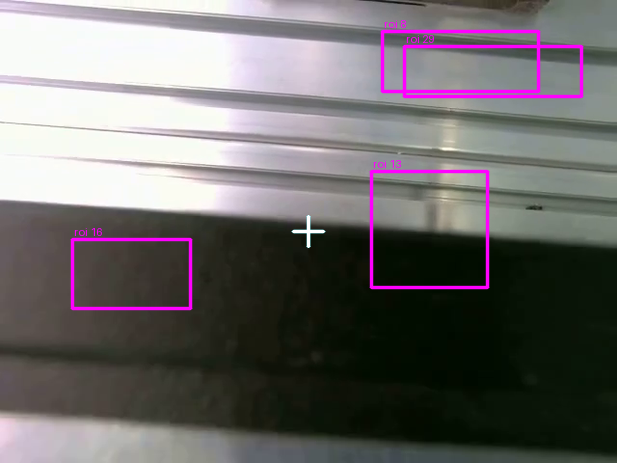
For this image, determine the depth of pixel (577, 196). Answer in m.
0.201m.
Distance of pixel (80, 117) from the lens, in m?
0.197m.
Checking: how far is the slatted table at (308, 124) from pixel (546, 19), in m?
0.137m.
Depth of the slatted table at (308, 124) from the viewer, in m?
0.198m.
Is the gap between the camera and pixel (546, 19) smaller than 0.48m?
Yes.
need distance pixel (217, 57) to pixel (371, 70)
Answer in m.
0.080m.
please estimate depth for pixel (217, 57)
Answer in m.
0.197m.
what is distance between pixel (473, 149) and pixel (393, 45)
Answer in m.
0.068m.
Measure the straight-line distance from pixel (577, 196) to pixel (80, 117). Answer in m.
0.265m.
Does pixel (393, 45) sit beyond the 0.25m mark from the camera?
No.
